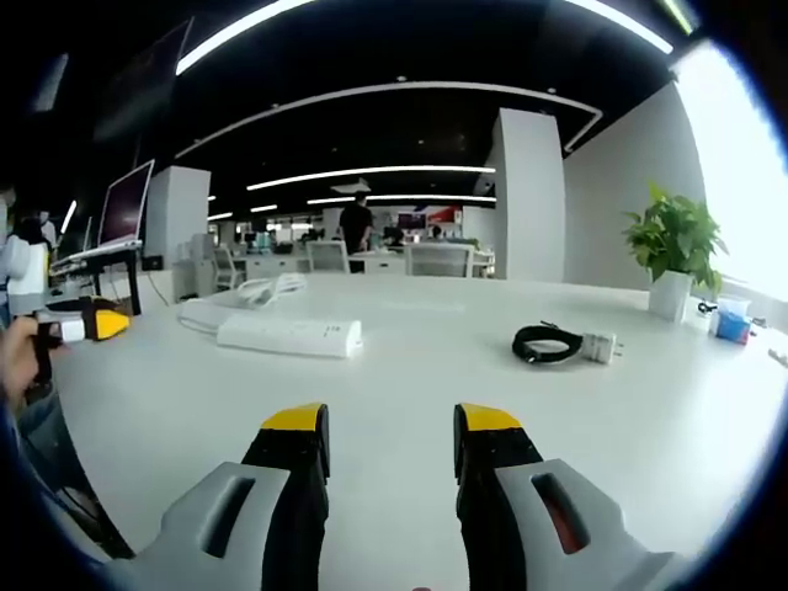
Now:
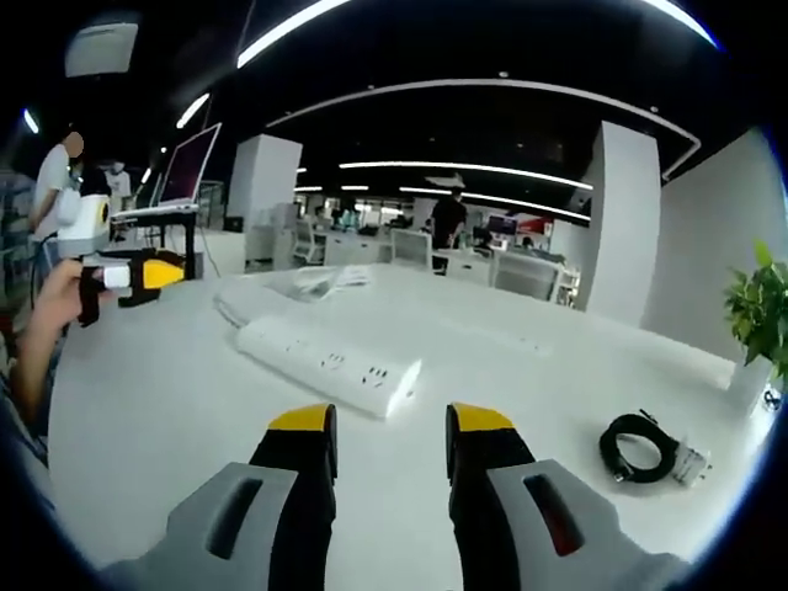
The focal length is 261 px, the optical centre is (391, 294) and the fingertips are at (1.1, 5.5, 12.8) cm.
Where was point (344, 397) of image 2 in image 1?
[311, 350]
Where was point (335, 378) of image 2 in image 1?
[303, 339]
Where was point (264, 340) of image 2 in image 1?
[240, 329]
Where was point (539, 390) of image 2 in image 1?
[460, 332]
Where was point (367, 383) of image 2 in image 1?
[327, 336]
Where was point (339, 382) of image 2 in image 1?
[306, 341]
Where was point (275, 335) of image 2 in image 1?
[247, 325]
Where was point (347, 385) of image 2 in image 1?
[313, 342]
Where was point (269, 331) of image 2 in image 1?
[241, 324]
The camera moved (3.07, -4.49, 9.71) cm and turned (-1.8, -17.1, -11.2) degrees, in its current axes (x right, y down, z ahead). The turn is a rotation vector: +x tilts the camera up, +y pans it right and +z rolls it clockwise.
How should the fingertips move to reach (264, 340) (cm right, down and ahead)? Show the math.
Match in image 1: (240, 329)
Lens distortion: too large to triangulate
Depth by eye ≈ 26.7 cm
Right of the camera ≈ -14.4 cm
Down from the camera ≈ 5.2 cm
Offset = (right, down, depth) − fingertips = (-14.4, 5.2, 26.7) − (1.1, 5.5, 12.8) = (-15.5, -0.3, 13.9) cm
Is that point where the fingertips would close? no
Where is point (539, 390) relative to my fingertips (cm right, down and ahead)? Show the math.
Match in image 1: (460, 332)
Lens distortion: too large to triangulate
Depth by eye ≈ 29.5 cm
Right of the camera ≈ 20.1 cm
Down from the camera ≈ 13.1 cm
Offset = (right, down, depth) − fingertips = (20.1, 13.1, 29.5) − (1.1, 5.5, 12.8) = (19.0, 7.6, 16.7) cm
Is that point where the fingertips would close? no
